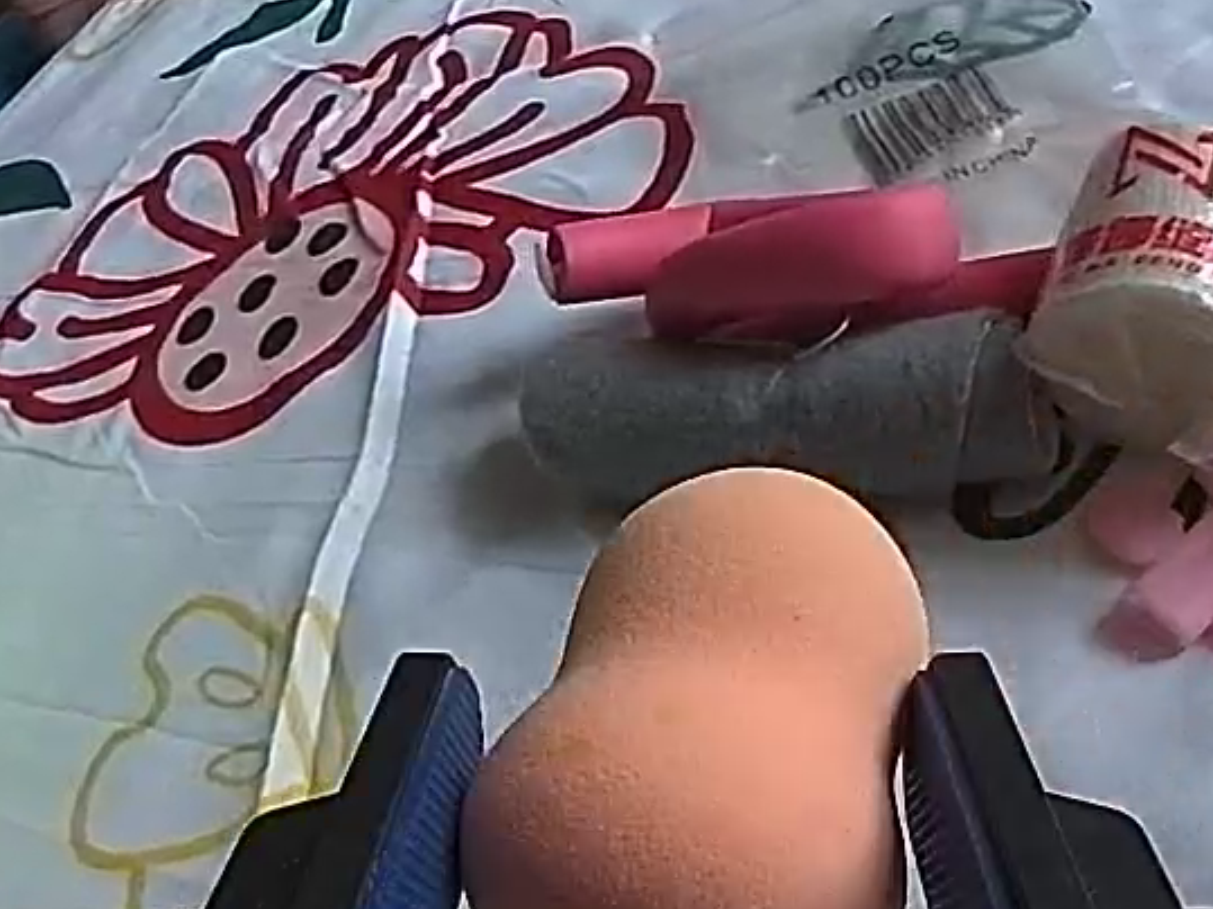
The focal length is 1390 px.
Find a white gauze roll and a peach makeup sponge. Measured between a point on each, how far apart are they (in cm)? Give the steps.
White gauze roll: pixel (1162, 322), depth: about 18.3 cm
Peach makeup sponge: pixel (687, 851), depth: about 9.6 cm
Difference in the image plane: about 7.5 cm
Depth difference = 18.3 - 9.6 = 8.7 cm
Distance = sqrt(difference in the image plane^2 + depth difference^2) = sqrt(7.5^2 + 8.7^2) = 11.5 cm
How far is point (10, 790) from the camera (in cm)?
22.2
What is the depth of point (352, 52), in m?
0.406
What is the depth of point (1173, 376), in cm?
18.5
